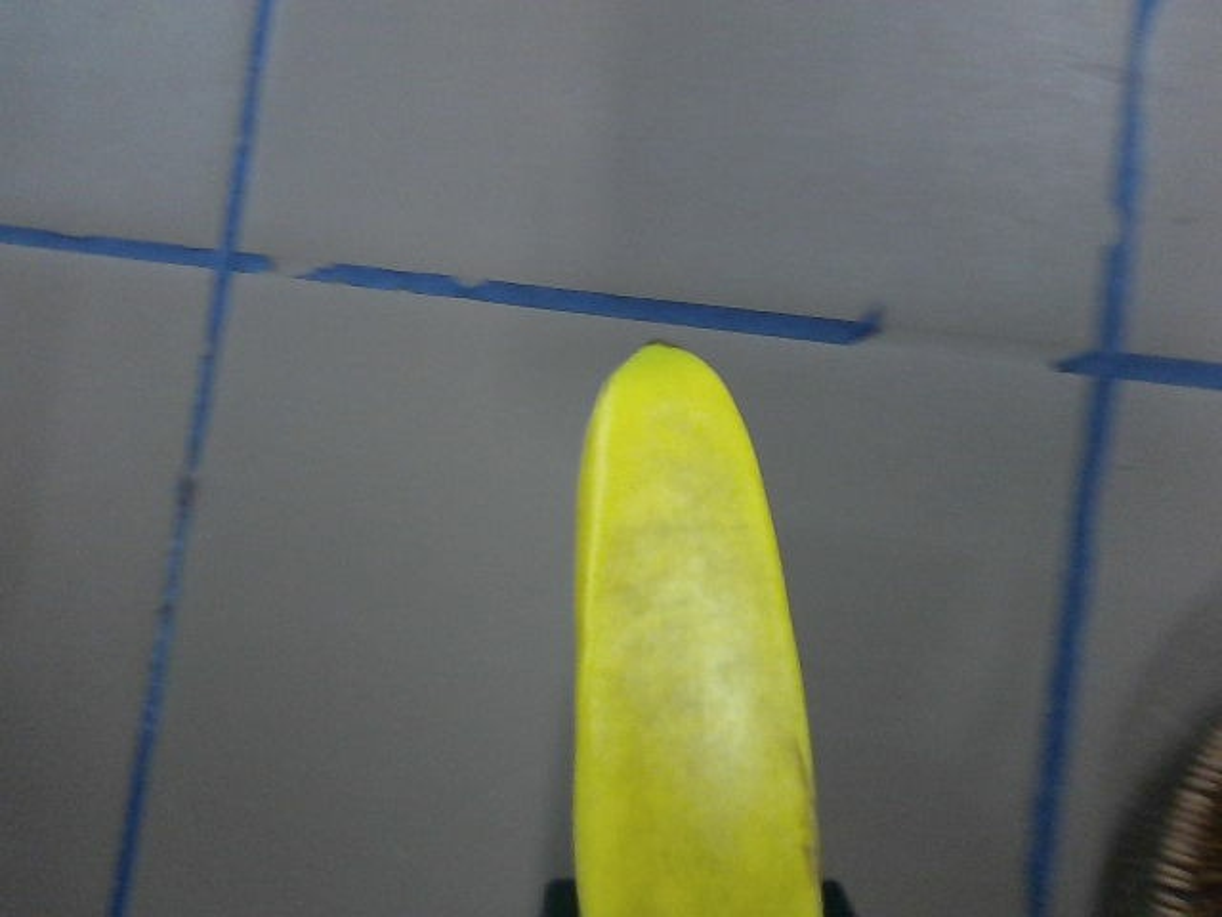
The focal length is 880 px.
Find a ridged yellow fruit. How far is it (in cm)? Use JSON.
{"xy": [694, 791], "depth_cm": 13.2}
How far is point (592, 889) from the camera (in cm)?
13.6
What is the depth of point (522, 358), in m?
0.40
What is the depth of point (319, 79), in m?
0.43
